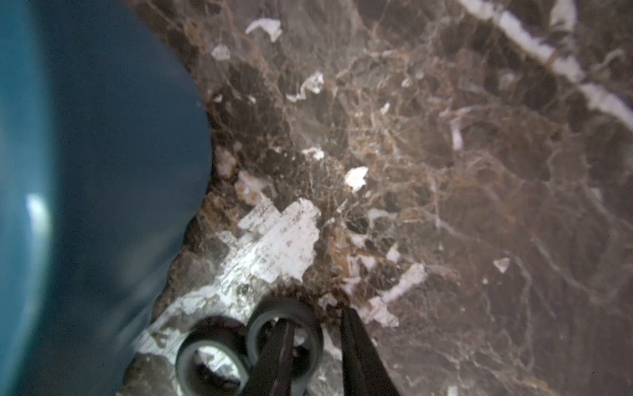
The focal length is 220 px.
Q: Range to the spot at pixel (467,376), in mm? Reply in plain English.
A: The spot at pixel (467,376) appears at a camera distance of 101mm.
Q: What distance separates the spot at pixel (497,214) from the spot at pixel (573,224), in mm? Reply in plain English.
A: Straight-line distance, the spot at pixel (497,214) to the spot at pixel (573,224): 32mm.
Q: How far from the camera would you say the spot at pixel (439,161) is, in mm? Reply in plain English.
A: The distance from the camera to the spot at pixel (439,161) is 87mm.
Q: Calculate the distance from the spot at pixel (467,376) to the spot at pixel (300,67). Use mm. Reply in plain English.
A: The direct distance between the spot at pixel (467,376) and the spot at pixel (300,67) works out to 143mm.
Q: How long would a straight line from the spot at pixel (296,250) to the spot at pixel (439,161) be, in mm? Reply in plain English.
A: Measured point to point, the spot at pixel (296,250) and the spot at pixel (439,161) are 66mm apart.
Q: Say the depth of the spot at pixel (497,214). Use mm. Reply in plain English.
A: The depth at the spot at pixel (497,214) is 91mm.
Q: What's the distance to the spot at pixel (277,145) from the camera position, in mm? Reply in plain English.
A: The spot at pixel (277,145) lies at roughly 86mm from the camera.
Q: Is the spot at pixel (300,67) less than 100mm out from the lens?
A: Yes.
